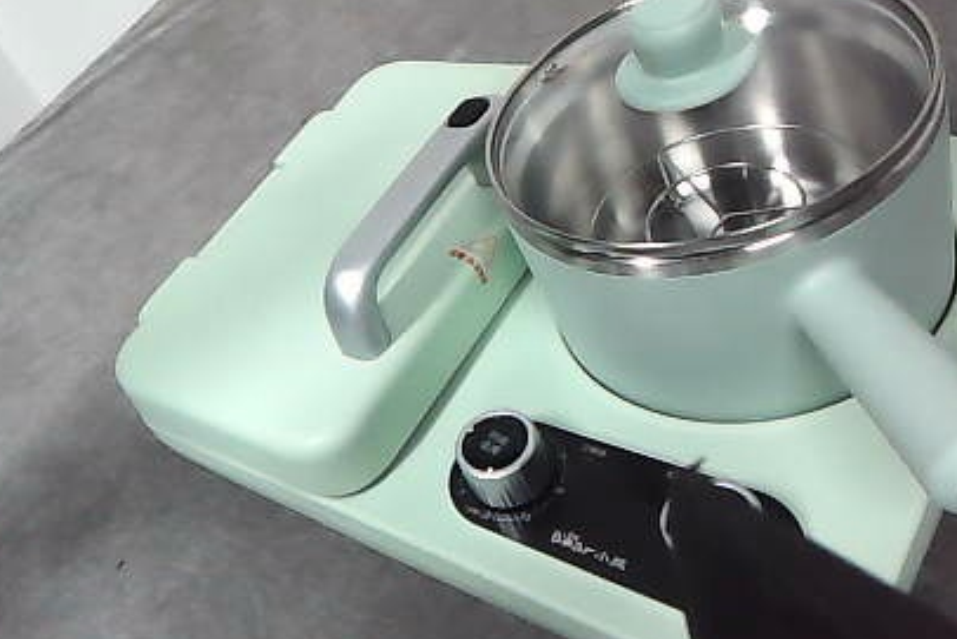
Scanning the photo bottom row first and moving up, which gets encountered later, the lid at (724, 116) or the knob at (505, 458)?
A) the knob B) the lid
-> B
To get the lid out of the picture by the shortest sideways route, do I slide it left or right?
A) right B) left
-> A
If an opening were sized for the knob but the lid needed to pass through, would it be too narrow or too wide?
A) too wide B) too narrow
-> B
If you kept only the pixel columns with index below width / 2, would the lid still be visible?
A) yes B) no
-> B
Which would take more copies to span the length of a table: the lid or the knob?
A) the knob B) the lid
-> A
